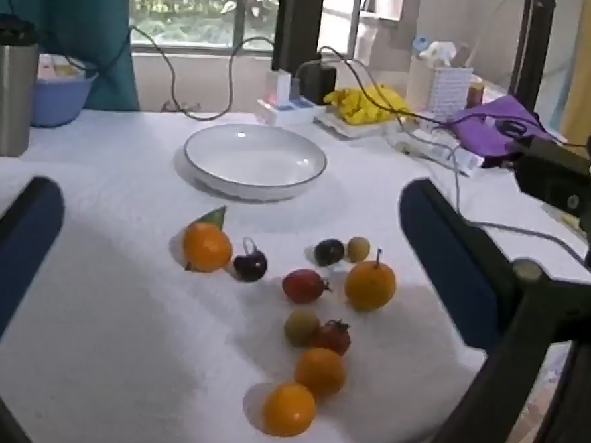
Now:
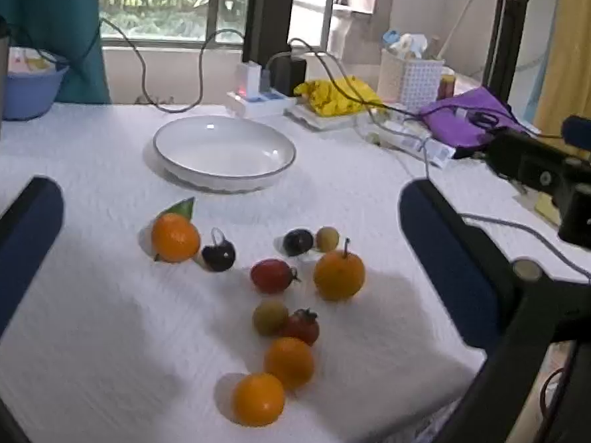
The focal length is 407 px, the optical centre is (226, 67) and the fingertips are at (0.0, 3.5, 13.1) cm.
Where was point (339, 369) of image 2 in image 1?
[368, 379]
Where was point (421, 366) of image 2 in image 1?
[448, 374]
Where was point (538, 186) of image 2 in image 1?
[566, 208]
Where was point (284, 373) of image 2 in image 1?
[314, 382]
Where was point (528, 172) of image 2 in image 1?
[556, 195]
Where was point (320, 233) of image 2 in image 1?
[350, 243]
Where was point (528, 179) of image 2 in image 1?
[555, 201]
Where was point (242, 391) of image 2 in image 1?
[273, 401]
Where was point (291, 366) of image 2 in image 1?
[321, 376]
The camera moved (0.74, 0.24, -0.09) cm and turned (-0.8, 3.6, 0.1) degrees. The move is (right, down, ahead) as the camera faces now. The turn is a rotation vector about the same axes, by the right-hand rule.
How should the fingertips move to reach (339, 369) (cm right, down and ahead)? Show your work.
In image 1: (368, 379)
Lens distortion: too large to triangulate
Depth by eye ≈ 21.3 cm
Right of the camera ≈ 7.7 cm
Down from the camera ≈ 20.7 cm
Offset = (right, down, depth) - fingertips = (7.7, 20.7, 21.3) - (0.0, 3.5, 13.1) = (7.7, 17.2, 8.2) cm
Would the fingertips close on that exact spot? no
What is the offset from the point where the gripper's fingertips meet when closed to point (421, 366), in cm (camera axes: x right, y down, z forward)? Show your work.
In image 1: (448, 374)
Lens distortion: too large to triangulate
Depth by eye ≈ 20.7 cm
Right of the camera ≈ 14.0 cm
Down from the camera ≈ 21.5 cm
Offset = (right, down, depth) - fingertips = (14.0, 21.5, 20.7) - (0.0, 3.5, 13.1) = (14.0, 18.0, 7.6) cm
Would the fingertips close on that exact spot? no
